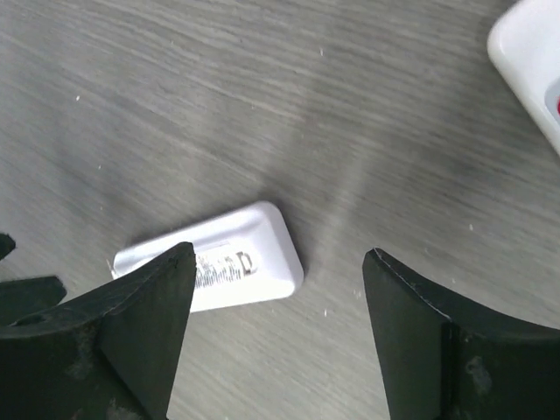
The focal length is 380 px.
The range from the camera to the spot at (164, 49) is 20 cm.
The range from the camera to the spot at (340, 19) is 16 cm.
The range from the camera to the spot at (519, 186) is 14 cm.
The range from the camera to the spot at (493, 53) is 13 cm.
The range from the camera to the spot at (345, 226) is 18 cm.
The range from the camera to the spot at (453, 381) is 7 cm.
